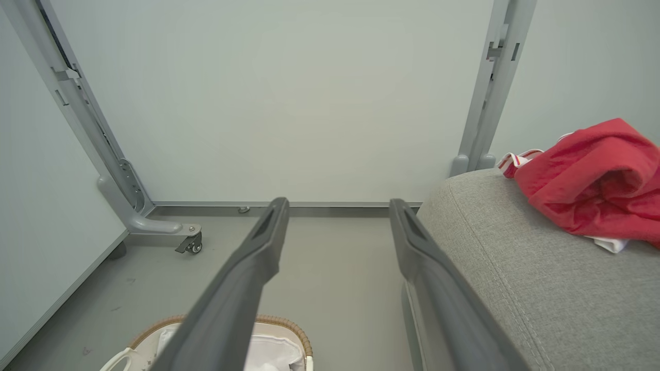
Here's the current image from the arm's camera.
[request] Depth of pixel x=305, y=313 from the viewer?
[A] 25.4 cm
[B] 57.3 cm
[C] 38.2 cm
[D] 85.9 cm
[reply] [B]
[request] Find which of pixel x=326, y=53 and pixel x=128, y=348 lies farther from the camera.
[A] pixel x=326, y=53
[B] pixel x=128, y=348
[reply] [A]
[request] Estimate the distance between the camera and pixel x=322, y=181.
[A] 74.6 cm
[B] 105.0 cm
[reply] [A]
[request] What is the true 3D distance from pixel x=305, y=313 to pixel x=261, y=82?
[A] 24.3 cm
[B] 36.5 cm
[C] 54.8 cm
[reply] [C]
